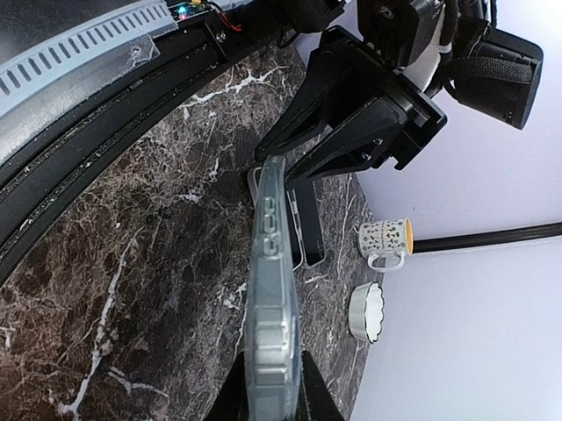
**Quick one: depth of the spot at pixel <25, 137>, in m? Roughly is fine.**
0.17 m

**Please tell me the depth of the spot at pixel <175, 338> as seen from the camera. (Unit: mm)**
260 mm

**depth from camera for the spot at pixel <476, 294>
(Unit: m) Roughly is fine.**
0.67 m

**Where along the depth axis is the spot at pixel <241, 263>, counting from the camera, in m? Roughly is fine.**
0.35 m

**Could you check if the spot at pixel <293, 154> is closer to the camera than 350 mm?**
No

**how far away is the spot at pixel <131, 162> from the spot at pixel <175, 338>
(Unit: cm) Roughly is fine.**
17 cm

